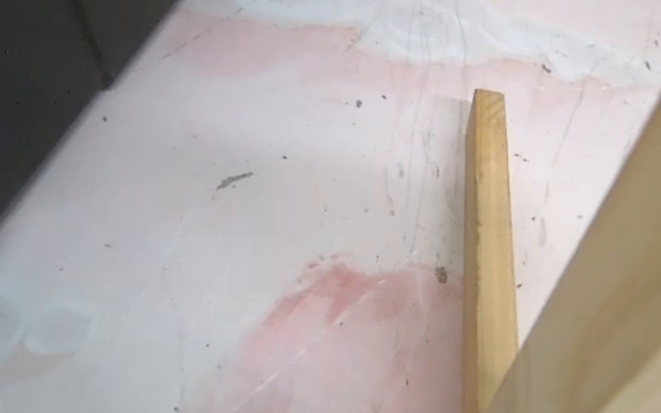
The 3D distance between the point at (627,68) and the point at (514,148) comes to 9 cm.
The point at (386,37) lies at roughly 27 cm from the camera.
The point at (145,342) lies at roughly 18 cm from the camera.
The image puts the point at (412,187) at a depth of 21 cm.
